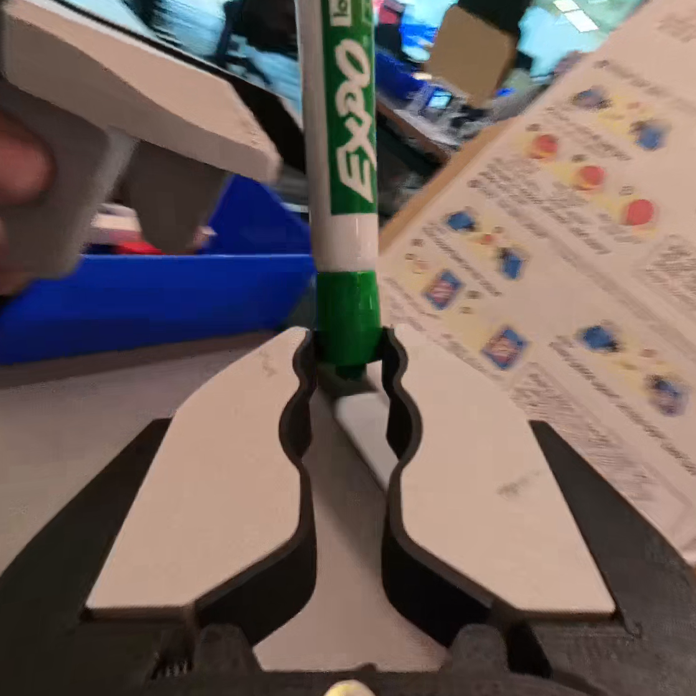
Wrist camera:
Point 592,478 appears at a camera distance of 3.2 inches.
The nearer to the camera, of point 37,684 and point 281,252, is point 37,684.
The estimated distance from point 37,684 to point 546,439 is 3.2 inches.
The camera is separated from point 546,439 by 3.5 inches.
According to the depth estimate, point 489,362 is 13.8 inches from the camera.
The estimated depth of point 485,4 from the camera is 66.5 inches.
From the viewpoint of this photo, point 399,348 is 4.6 inches away.
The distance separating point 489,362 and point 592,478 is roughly 10.8 inches.
